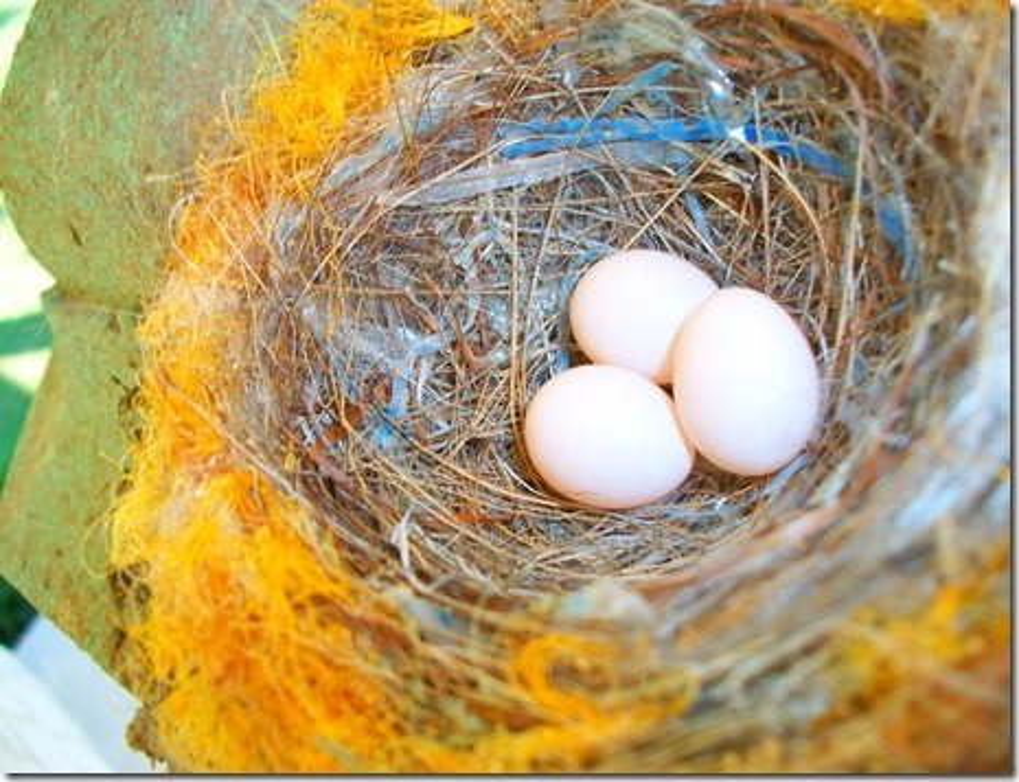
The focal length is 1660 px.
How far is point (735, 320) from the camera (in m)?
0.16
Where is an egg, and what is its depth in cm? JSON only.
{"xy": [746, 382], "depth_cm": 15.7}
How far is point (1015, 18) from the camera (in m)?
0.14
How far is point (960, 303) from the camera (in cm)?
14.0
